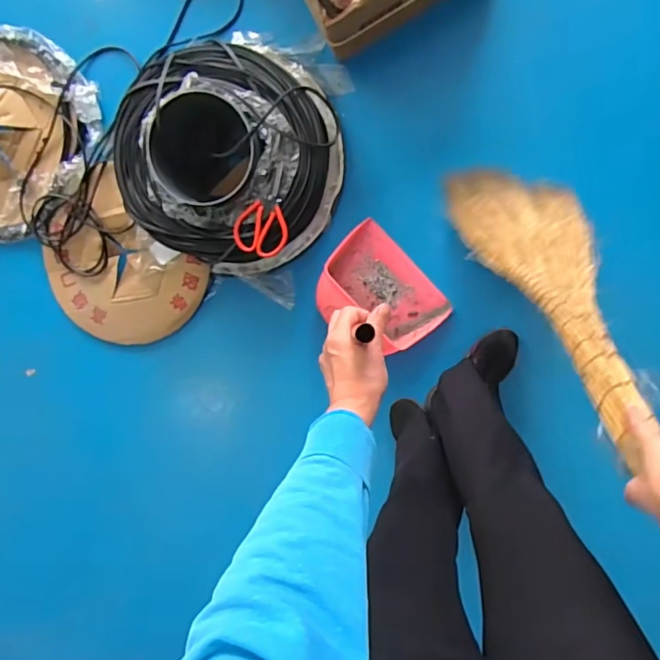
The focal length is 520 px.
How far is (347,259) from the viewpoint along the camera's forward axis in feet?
3.684

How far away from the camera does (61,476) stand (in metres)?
1.619

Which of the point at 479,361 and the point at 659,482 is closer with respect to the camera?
the point at 659,482

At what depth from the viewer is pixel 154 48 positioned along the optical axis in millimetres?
1123

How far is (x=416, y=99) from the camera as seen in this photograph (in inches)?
43.44

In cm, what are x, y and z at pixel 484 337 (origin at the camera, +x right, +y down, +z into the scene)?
(33.5, 1.5, 112.8)

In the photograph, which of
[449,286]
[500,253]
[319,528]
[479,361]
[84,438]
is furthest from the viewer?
[84,438]

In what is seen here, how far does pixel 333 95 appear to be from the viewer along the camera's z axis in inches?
42.58

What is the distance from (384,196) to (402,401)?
45.9cm

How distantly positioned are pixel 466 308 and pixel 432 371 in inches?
6.34

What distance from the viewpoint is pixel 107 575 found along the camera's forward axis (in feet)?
4.910

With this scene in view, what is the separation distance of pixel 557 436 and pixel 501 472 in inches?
9.91

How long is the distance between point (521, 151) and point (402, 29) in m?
0.571

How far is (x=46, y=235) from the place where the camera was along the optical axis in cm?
118.9

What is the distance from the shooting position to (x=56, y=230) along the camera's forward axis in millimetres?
1193

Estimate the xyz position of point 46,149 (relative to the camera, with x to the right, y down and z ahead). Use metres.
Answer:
(-0.642, -0.408, 1.174)

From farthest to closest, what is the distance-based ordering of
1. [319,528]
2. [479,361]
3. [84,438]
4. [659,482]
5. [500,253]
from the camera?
[84,438], [479,361], [500,253], [659,482], [319,528]

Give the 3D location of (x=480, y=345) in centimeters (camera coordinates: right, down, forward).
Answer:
(32.3, 3.4, 111.4)

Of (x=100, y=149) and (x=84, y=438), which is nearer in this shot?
(x=100, y=149)

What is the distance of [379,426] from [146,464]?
2.637 ft

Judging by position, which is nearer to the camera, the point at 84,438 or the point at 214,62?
the point at 214,62

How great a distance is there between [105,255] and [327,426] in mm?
929

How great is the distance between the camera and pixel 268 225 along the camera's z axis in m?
0.989
